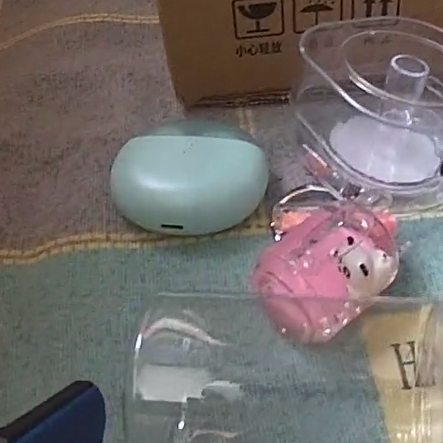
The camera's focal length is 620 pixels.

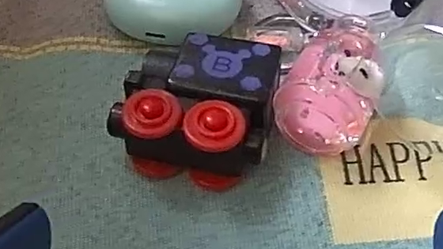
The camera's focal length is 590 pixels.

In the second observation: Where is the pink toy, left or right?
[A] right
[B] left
A
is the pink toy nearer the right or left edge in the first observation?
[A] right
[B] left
A
